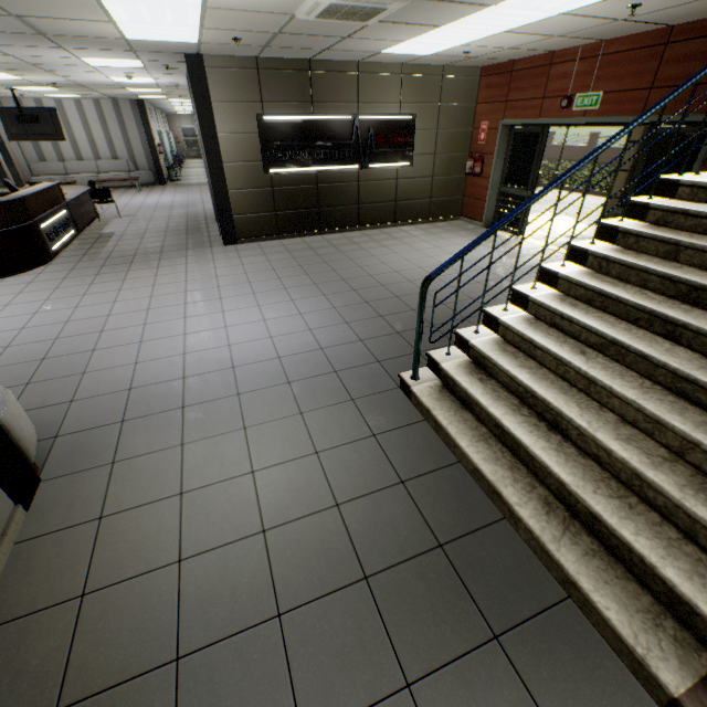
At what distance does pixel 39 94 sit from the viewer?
12.3 m

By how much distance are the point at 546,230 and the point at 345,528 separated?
889 cm

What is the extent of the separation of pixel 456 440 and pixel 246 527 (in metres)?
1.59

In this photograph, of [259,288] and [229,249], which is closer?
[259,288]

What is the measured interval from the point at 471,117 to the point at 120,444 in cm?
969

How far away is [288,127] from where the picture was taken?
716 cm

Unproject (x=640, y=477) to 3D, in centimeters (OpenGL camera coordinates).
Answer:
(163, -71, -201)

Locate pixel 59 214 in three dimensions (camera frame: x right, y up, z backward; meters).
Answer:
(-6.58, 3.10, -7.91)

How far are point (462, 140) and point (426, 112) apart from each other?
121 cm

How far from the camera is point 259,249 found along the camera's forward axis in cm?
761

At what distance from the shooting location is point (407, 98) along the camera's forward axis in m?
7.73

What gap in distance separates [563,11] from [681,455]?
16.6 feet

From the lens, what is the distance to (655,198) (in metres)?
3.36

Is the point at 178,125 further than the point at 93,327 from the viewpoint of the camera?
Yes

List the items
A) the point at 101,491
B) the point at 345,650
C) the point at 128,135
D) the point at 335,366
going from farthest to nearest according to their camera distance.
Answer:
1. the point at 128,135
2. the point at 335,366
3. the point at 101,491
4. the point at 345,650

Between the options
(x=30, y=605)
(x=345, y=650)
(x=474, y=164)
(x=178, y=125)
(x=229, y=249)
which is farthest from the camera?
(x=178, y=125)

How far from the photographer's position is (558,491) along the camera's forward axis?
224 centimetres

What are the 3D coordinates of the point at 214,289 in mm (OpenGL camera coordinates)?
(-2238, 1025, -5707)

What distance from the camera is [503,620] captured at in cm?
185

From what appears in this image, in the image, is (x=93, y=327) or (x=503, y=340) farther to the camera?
(x=93, y=327)

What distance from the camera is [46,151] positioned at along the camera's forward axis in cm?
1474

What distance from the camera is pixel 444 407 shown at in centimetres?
299

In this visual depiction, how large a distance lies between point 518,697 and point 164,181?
20.4 m
